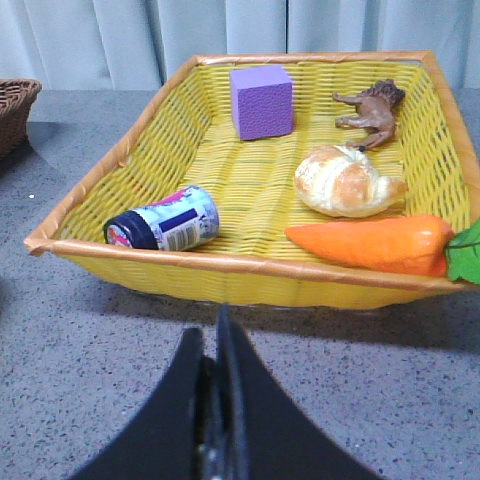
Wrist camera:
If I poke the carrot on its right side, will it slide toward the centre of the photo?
Yes.
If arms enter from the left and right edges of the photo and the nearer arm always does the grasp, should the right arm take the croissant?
Yes.
